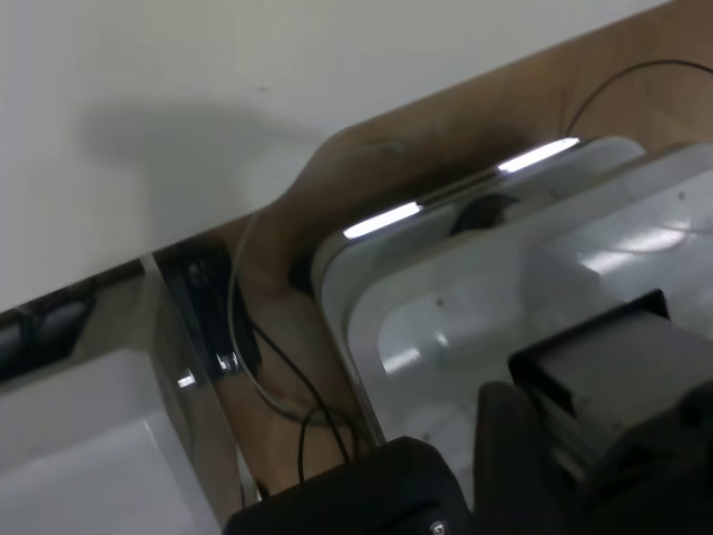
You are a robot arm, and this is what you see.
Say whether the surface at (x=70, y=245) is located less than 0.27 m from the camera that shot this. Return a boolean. false
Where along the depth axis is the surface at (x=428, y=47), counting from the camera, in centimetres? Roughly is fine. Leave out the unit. 40
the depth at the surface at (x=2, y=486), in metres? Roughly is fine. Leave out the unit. 0.40
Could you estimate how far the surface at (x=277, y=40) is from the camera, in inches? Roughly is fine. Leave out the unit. 15
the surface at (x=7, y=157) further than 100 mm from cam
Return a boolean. true
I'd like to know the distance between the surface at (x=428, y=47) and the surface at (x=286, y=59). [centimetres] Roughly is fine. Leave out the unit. 8
